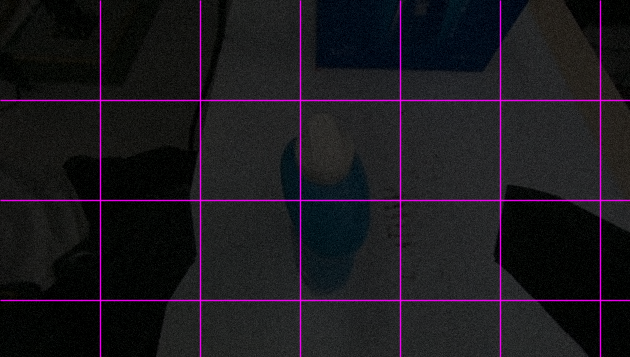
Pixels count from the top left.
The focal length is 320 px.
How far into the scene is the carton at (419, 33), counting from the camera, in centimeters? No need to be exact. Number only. 41
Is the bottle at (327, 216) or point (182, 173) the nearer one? bottle at (327, 216)
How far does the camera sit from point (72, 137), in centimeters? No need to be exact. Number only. 119
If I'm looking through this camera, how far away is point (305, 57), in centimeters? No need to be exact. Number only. 48
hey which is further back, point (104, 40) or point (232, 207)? point (104, 40)
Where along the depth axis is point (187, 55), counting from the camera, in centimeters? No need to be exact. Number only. 138
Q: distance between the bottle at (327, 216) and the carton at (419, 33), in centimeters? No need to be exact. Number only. 33
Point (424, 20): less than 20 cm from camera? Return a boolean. False
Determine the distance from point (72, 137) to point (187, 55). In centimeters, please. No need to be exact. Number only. 55
